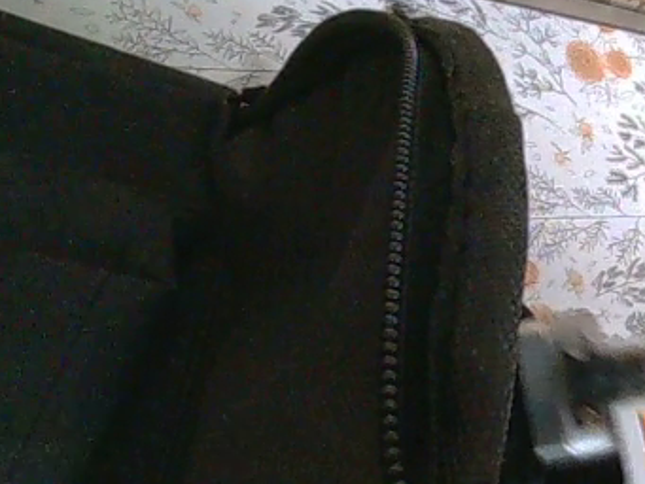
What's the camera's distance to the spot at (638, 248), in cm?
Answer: 56.0 cm.
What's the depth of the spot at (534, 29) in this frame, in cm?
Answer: 59.3 cm.
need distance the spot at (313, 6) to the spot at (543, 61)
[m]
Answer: 0.197 m.
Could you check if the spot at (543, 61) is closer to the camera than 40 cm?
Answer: No.
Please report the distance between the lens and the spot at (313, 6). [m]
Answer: 0.516 m.
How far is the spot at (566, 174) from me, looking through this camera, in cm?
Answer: 55.6 cm.
